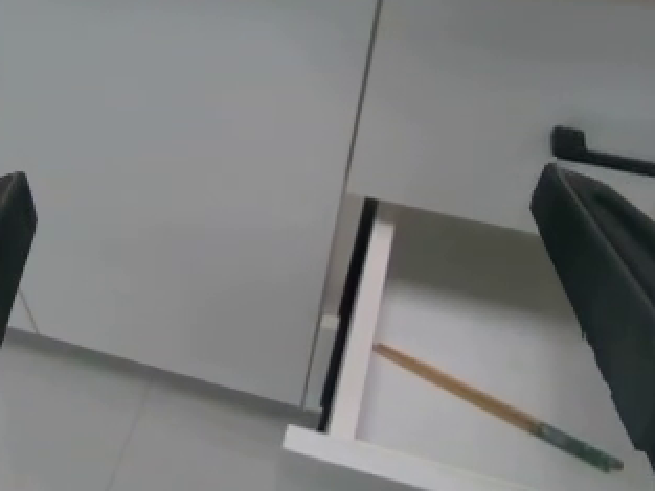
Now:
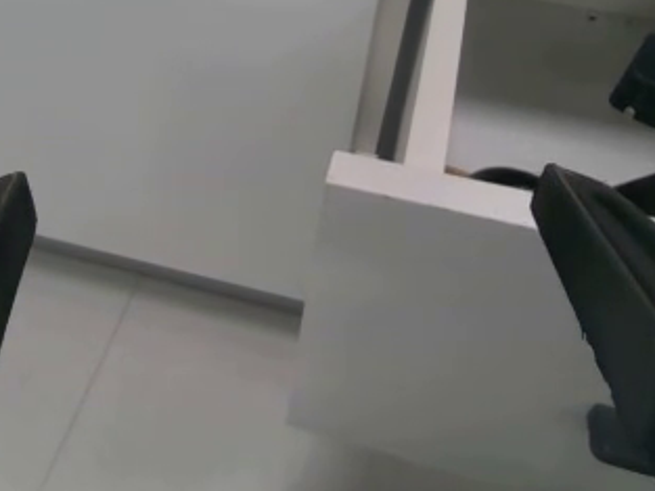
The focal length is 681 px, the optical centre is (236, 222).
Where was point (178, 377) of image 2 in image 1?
[186, 456]
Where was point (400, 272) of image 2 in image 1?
[329, 487]
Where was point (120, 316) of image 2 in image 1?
[139, 404]
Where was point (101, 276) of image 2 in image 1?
[123, 369]
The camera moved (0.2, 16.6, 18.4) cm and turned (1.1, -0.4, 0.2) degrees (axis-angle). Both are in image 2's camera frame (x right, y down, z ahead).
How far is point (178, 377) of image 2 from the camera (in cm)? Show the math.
Match in image 1: (186, 456)
Lens distortion: small
Without the rotation = (186, 456) rotated by (-1.1, 0.4, -0.2) degrees = (191, 471)
Shift in y = 471 - 377 = 94 px
Pixels from centre = 471 - 222 = 249 px
Depth = (focal length * move down - pixels from centre * move ahead) / shift = (681 * 16.6 - 249 * 18.4) / 94 = (11304.6 - 4581.6) / 94 = 6723 / 94 = 71.5 cm
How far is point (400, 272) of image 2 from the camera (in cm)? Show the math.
Match in image 1: (329, 487)
Lens distortion: small
Without the rotation = (329, 487) rotated by (-1.1, 0.4, -0.2) degrees = (336, 502)
Shift in y = 502 - 272 = 230 px
Pixels from centre = 502 - 222 = 280 px
Depth = (focal length * move down - pixels from centre * move ahead) / shift = (681 * 16.6 - 280 * 18.4) / 230 = (11304.6 - 5152) / 230 = 6152.6 / 230 = 26.8 cm
